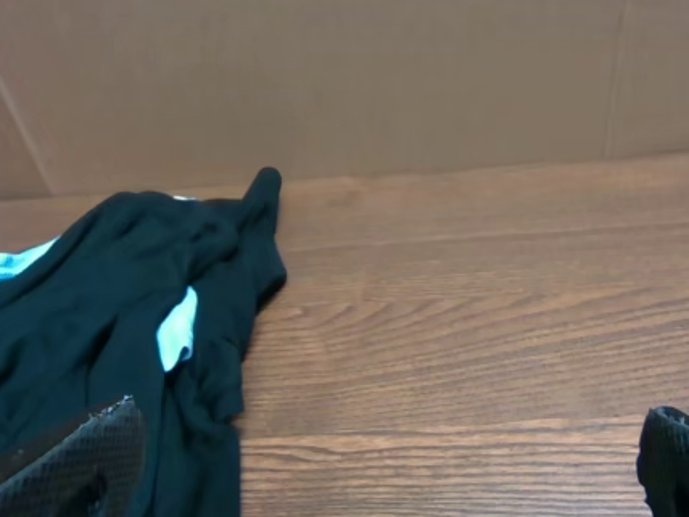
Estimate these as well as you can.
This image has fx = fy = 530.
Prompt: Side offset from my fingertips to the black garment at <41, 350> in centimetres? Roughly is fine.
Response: Left: 22 cm

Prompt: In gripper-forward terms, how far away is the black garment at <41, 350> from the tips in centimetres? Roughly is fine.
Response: About 18 cm

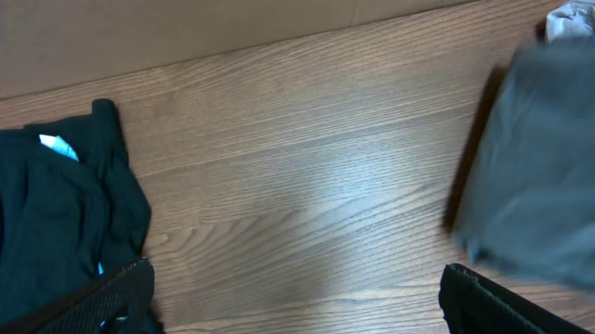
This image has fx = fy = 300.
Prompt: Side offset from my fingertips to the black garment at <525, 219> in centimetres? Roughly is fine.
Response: Right: 29 cm

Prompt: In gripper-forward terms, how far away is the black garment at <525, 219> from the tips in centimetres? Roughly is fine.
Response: About 24 cm

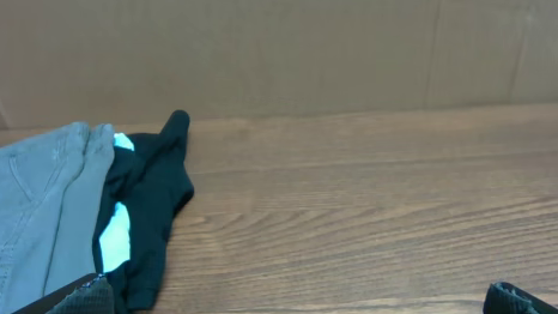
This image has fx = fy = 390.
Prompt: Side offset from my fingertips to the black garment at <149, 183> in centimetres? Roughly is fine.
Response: Left: 16 cm

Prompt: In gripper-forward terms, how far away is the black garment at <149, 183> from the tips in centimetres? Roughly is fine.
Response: About 28 cm

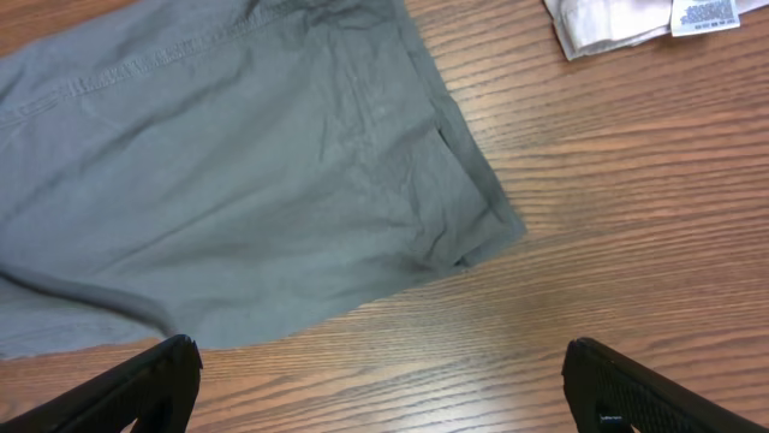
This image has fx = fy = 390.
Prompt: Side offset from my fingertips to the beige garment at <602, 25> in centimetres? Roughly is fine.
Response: Right: 15 cm

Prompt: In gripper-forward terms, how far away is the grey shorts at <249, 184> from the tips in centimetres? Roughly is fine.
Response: About 25 cm

